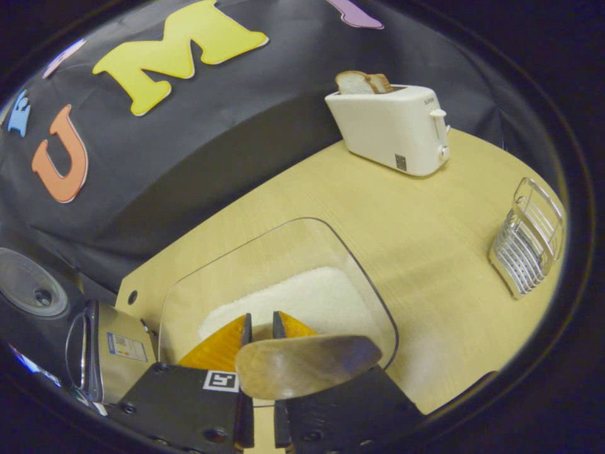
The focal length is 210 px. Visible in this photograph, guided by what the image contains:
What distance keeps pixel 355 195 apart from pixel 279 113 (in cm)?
25.9

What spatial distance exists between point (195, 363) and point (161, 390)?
0.109 ft

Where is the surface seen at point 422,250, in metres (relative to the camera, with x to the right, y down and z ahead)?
(0.169, 0.031, 0.252)

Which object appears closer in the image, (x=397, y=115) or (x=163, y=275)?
(x=397, y=115)

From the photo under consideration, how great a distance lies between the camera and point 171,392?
0.133ft

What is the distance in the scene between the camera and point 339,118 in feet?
1.235

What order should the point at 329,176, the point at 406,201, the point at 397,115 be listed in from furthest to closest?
1. the point at 329,176
2. the point at 406,201
3. the point at 397,115

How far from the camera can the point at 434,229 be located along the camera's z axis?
0.266 metres

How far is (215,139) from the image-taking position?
0.398m

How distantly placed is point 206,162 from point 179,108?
0.549ft

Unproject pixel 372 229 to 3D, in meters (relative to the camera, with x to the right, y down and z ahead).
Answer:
(0.109, 0.002, 0.309)

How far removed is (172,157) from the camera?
0.391 meters

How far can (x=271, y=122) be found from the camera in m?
0.412

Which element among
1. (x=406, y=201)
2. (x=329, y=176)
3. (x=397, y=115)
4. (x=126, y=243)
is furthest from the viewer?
(x=126, y=243)

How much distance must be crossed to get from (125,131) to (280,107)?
364 mm

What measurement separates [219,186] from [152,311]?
15.26 inches

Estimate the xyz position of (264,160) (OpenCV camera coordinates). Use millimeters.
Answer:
(-86, -188, 483)

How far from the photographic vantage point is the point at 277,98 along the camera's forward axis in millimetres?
370

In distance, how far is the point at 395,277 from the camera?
9.54 inches

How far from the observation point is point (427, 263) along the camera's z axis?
0.776 ft

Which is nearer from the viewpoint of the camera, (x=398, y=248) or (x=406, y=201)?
(x=398, y=248)

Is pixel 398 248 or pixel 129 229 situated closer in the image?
pixel 398 248

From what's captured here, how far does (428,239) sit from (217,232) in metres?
0.424
